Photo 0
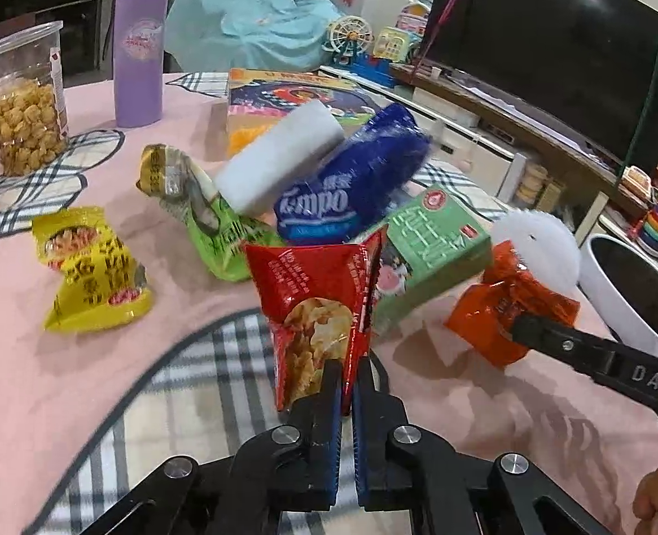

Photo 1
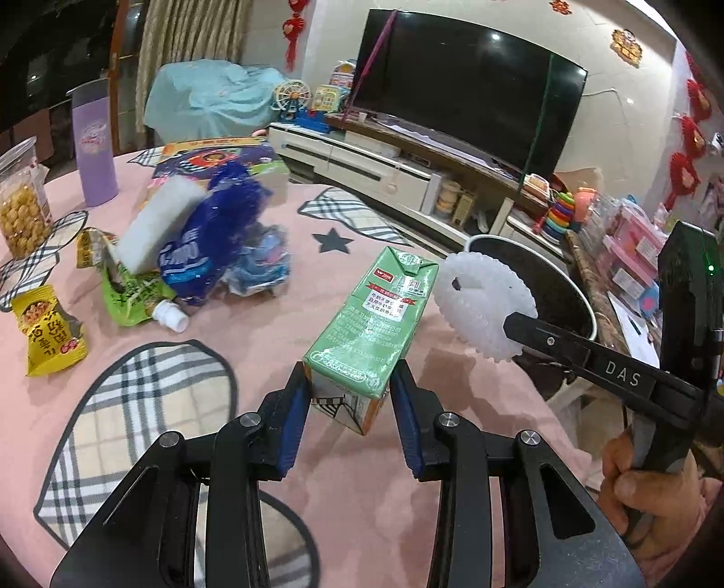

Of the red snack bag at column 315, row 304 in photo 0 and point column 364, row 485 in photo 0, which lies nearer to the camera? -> Point column 364, row 485 in photo 0
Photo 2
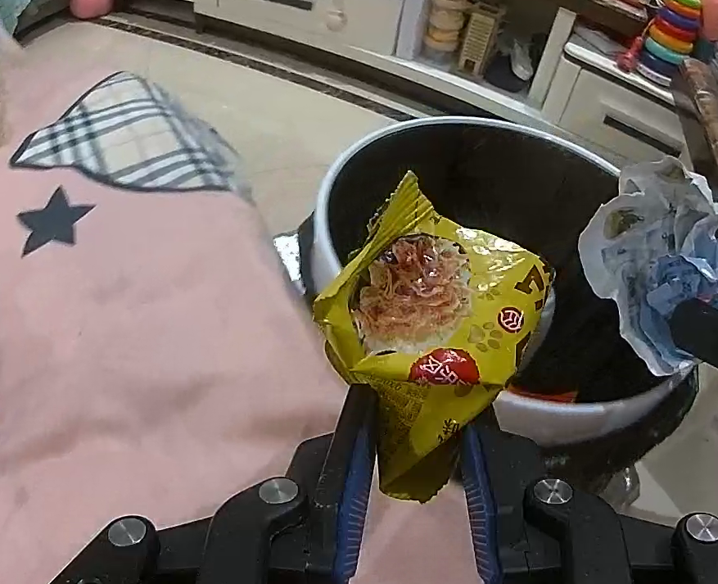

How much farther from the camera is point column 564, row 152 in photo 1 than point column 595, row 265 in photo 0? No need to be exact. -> 67 centimetres
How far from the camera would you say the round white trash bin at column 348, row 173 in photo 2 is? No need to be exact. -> 25 centimetres
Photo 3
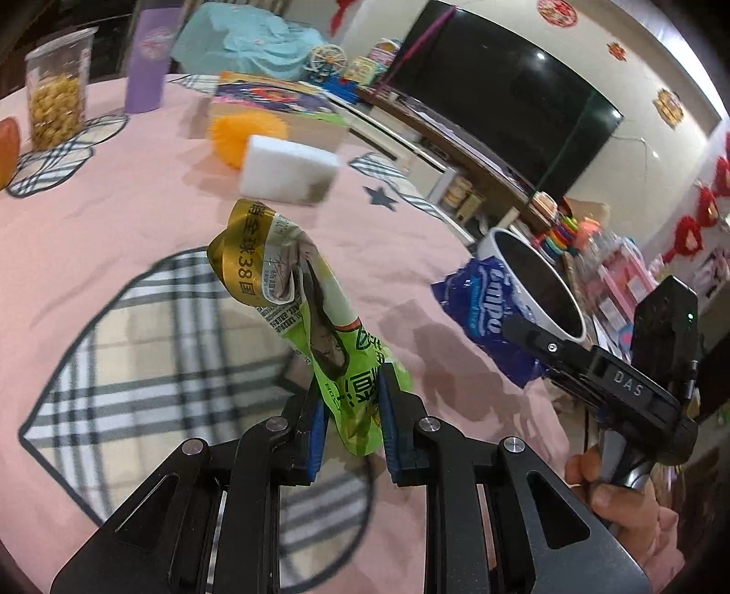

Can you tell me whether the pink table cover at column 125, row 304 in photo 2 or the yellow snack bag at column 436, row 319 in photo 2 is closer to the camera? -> The yellow snack bag
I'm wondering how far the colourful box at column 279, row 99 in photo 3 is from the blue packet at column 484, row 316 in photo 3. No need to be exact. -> 35 centimetres
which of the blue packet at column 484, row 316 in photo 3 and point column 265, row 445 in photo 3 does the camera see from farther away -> The blue packet at column 484, row 316 in photo 3
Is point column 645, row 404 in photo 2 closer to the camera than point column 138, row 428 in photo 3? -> Nope
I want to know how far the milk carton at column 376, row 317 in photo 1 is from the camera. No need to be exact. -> 12 centimetres
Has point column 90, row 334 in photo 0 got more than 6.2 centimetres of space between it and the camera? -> Yep
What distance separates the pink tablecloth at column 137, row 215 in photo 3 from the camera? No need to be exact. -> 16 centimetres
